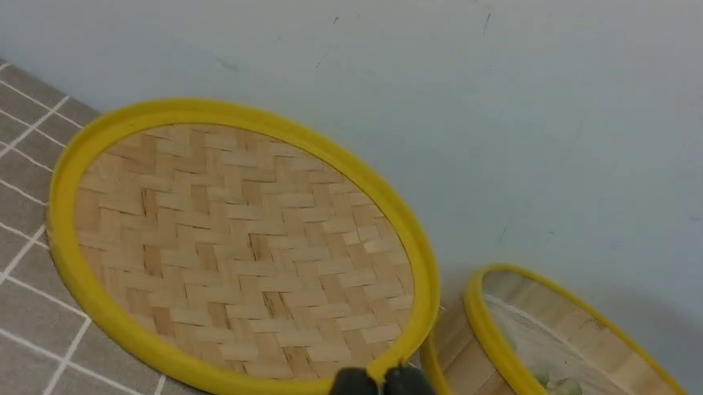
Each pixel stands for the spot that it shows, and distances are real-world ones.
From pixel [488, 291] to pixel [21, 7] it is 43.9 cm.
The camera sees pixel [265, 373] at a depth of 40.9 cm.
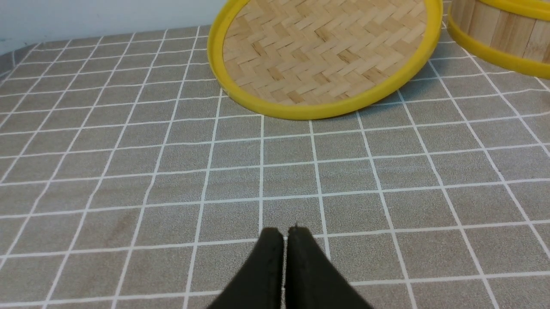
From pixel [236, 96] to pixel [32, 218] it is 21.5 cm.
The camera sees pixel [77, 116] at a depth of 42.1 cm.
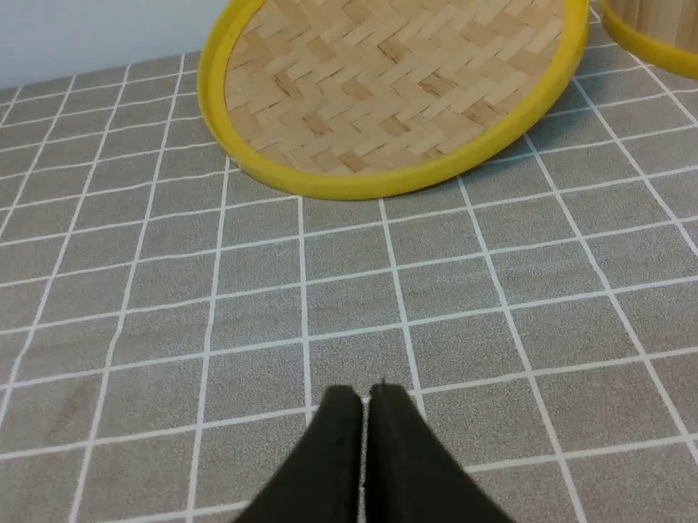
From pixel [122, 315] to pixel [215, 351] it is 6.2 cm.
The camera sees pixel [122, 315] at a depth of 34.3 cm.
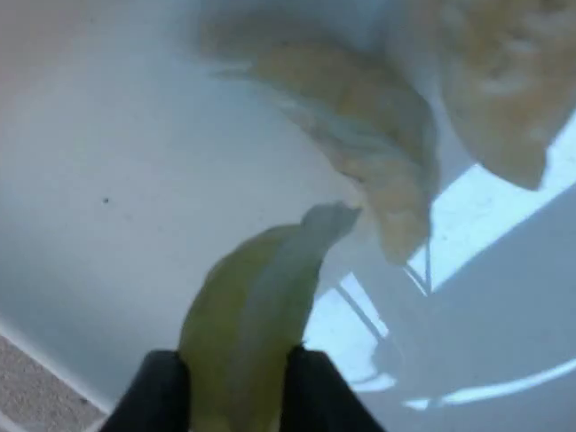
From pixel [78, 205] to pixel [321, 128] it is 5.3 cm.
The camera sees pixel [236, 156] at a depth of 17.2 cm.
